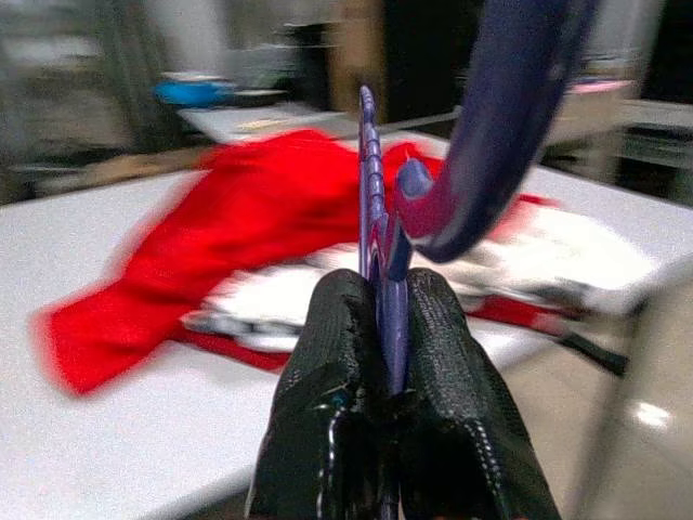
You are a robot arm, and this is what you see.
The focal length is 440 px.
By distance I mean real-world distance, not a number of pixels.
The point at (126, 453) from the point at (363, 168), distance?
Straight line: 10.3 inches.

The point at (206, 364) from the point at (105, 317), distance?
Straight line: 4.4 inches.

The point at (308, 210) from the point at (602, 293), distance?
Straight line: 10.5 inches.

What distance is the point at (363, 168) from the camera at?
5.3 inches, roughly.

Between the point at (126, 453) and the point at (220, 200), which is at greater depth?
I think the point at (220, 200).

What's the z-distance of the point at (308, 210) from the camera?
Roughly 15.3 inches from the viewpoint.

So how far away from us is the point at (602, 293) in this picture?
14.9 inches, roughly.

